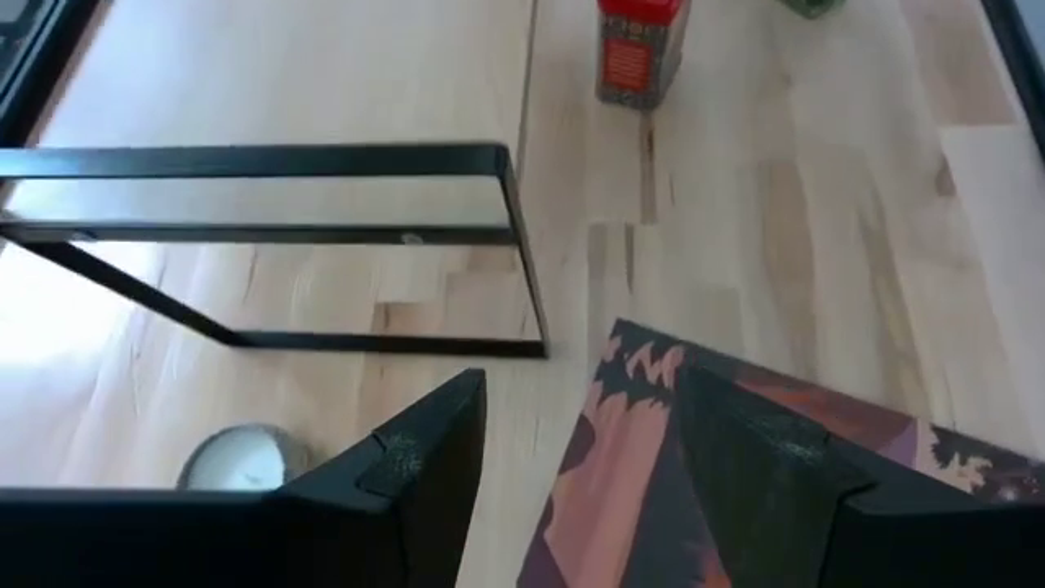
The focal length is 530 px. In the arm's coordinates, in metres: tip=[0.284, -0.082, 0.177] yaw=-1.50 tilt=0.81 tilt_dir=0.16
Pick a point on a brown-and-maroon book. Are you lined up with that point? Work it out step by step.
Brown-and-maroon book: pixel (622, 536)
Where the gripper would land if lowered vertically: (581, 487)
Gap right in the picture ≈ 0.019 m
Gap up in the picture ≈ -0.022 m
Picture right, in the arm's axes = (cos(yaw), sin(yaw)) = (cos(-1.50), sin(-1.50)) = (0.071, -0.997)
Picture up, in the arm's axes = (-sin(yaw), cos(yaw)) = (0.997, 0.071)
Move = gap right × picture right + gap up × picture up = 0.019 × (0.071, -0.997) + (-0.022) × (0.997, 0.071) = (-0.021, -0.021) m
New position = tip + move = (0.284, -0.082) + (-0.021, -0.021) = (0.263, -0.103) m
Distance to move = √((-0.021)² + (-0.021)²) = 0.030 m
Lined up (within 0.02 m)? 0.030 ≥ 0.02, so no
